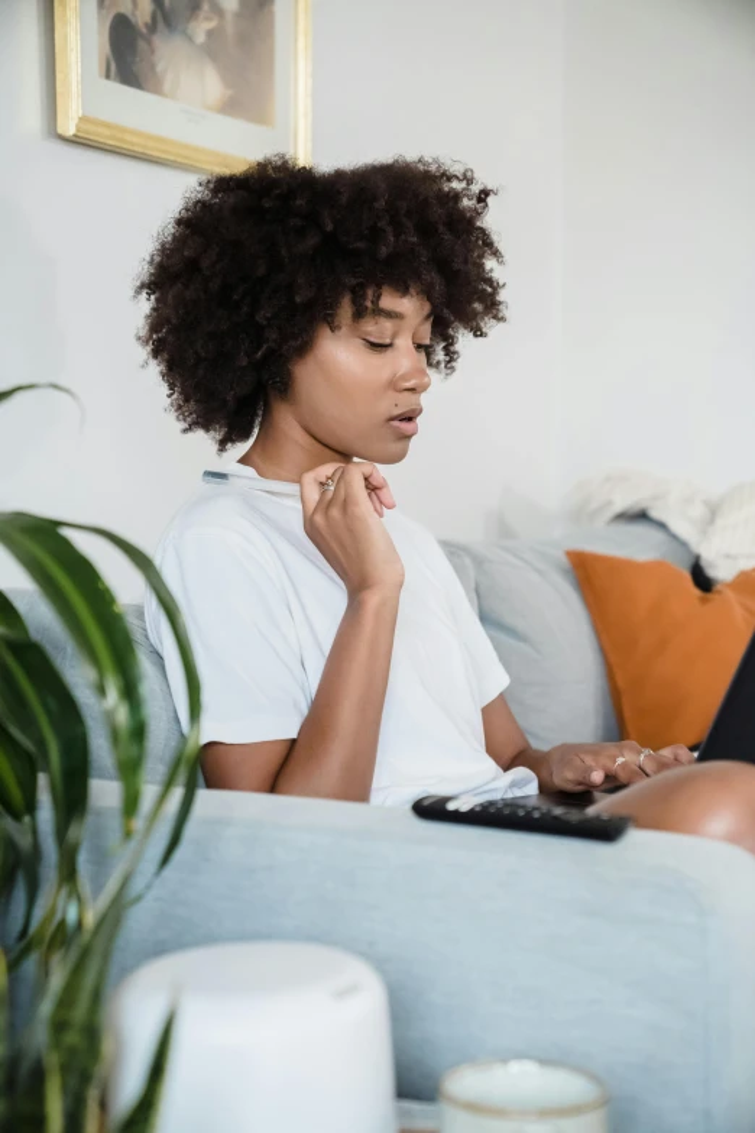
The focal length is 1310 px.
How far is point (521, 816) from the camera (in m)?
0.906
